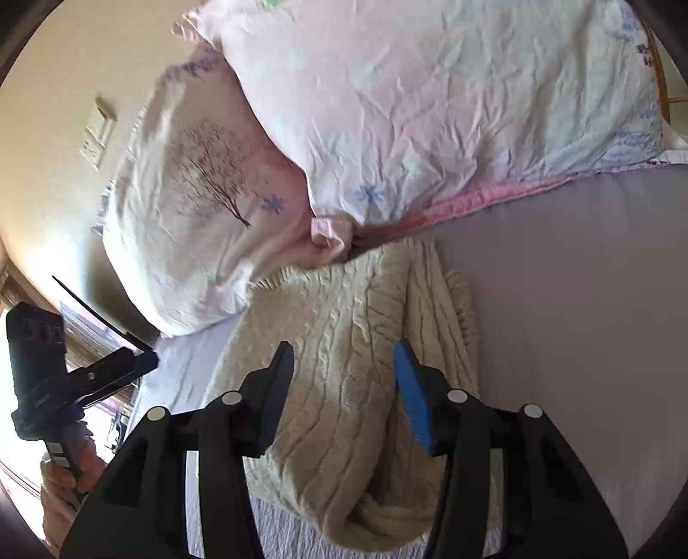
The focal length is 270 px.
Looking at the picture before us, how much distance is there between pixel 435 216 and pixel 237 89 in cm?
23.3

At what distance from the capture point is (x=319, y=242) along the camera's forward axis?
256 millimetres

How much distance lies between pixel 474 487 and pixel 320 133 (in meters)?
0.22

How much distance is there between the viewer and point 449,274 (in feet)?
0.56

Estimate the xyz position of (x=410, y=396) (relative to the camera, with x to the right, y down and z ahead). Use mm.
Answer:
(25, 41, 86)

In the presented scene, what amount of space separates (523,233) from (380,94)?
0.14 metres

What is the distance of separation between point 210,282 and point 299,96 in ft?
0.72

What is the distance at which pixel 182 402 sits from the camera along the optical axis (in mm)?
300

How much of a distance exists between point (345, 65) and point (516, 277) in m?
0.18

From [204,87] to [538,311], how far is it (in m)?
0.35

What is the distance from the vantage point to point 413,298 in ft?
0.55

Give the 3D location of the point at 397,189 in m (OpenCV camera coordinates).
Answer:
(0.043, -0.070, 0.192)

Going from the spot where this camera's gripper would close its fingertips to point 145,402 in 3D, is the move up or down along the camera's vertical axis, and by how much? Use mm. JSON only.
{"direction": "down", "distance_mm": 212}

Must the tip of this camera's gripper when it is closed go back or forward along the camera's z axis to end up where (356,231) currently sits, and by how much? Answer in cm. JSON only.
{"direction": "forward", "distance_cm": 10.9}

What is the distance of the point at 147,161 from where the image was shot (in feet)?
0.73

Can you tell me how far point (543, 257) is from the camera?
0.13 meters

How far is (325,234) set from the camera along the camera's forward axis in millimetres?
238

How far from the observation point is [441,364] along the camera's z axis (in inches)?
5.24

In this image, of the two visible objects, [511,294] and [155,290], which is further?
[155,290]

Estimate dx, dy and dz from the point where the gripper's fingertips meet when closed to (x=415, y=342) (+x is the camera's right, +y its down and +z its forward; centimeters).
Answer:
(4.2, -0.1, 1.8)

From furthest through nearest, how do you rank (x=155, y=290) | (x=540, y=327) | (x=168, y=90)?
(x=155, y=290) → (x=168, y=90) → (x=540, y=327)

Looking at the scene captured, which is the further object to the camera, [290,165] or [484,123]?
[290,165]

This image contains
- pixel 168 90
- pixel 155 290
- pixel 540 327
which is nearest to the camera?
pixel 540 327

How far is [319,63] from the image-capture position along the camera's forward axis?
13.9cm

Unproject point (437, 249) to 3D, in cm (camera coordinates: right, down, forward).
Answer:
(7.2, -2.4, 18.8)

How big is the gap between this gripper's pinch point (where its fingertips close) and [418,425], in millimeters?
62
